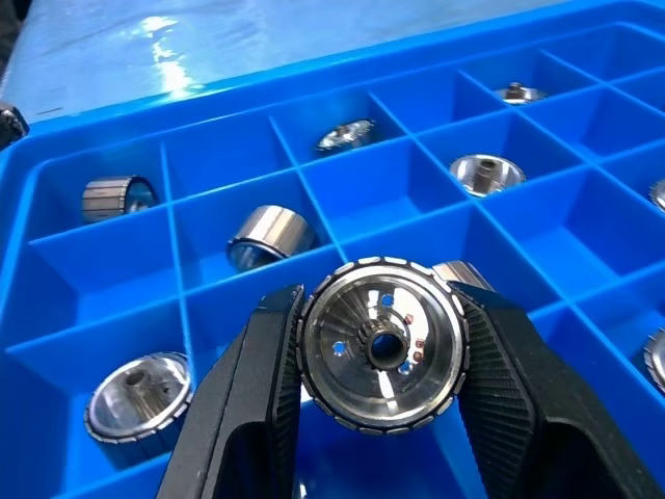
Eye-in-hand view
The physical width of the metal roller at [384, 332] comes out to 3.4 centimeters.
The z-distance from the camera to the metal roller at [384, 332] is 8.1 centimeters.
